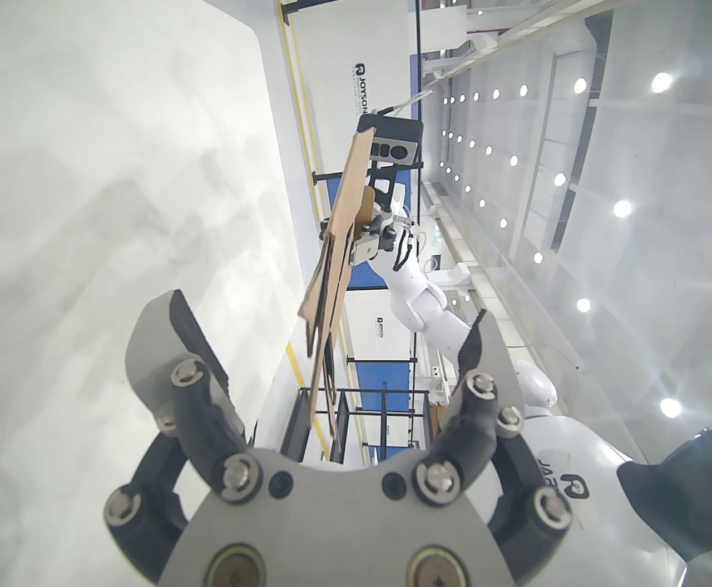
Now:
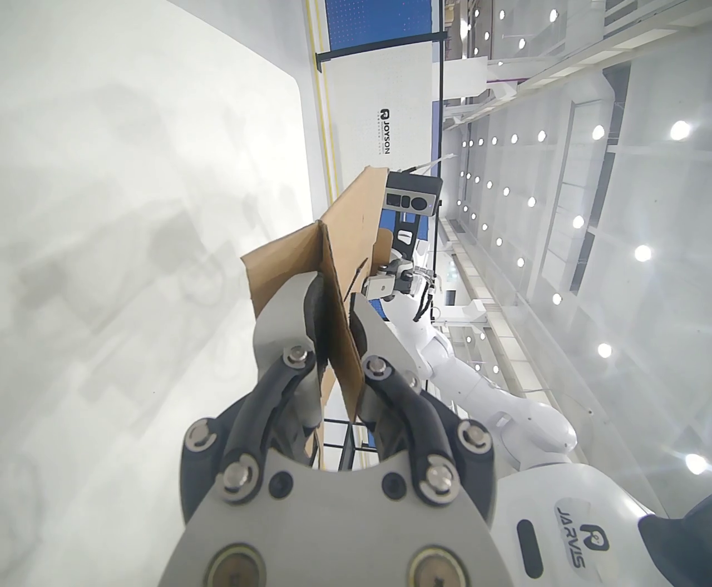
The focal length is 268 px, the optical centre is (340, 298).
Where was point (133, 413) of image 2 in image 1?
[107, 404]
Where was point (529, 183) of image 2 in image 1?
[511, 141]
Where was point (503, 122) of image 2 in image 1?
[484, 76]
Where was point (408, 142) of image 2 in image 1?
[386, 99]
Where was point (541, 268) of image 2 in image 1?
[523, 228]
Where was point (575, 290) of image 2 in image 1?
[556, 248]
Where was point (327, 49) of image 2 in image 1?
[293, 0]
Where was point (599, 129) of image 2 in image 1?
[581, 82]
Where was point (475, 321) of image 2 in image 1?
[460, 283]
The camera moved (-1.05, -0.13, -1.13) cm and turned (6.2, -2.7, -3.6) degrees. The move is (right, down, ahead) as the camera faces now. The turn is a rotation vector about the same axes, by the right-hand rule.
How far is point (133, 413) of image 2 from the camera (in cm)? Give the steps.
Same point in image 1: (107, 404)
Lens distortion: too large to triangulate
Depth by eye ≈ 21.5 cm
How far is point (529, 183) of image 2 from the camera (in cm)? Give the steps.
Same point in image 1: (511, 141)
Lens distortion: too large to triangulate
Depth by eye ≈ 499.0 cm
